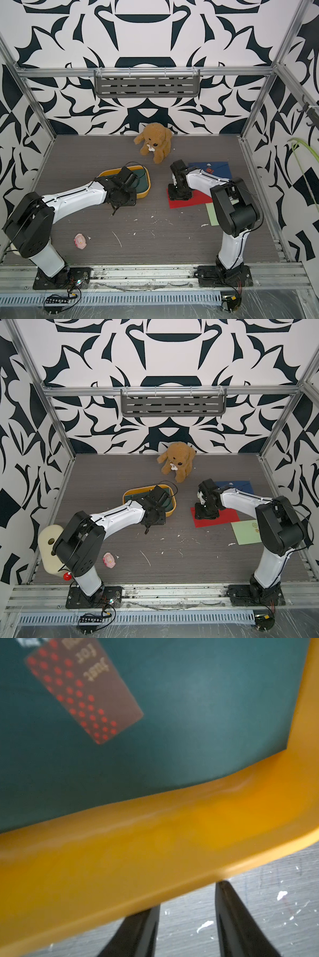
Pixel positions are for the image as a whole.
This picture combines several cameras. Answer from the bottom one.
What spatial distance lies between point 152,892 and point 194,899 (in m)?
0.09

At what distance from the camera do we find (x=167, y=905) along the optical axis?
147 mm

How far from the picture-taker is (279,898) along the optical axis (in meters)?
0.15

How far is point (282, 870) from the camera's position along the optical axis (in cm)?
14.8

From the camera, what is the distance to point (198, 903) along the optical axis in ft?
0.48

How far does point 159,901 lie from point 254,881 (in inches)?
4.53

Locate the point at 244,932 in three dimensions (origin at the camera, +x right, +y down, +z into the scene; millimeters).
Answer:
(30, 44, 60)

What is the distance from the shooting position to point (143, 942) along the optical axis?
0.237ft

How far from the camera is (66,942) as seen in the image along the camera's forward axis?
0.15 m

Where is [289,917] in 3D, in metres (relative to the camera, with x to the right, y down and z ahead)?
(0.123, 0.106, 0.156)

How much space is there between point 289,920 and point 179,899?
11.1cm

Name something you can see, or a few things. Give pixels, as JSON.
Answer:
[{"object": "brown sticker seal", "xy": [85, 690]}]

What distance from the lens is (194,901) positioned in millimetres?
147

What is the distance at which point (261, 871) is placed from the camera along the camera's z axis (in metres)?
0.15
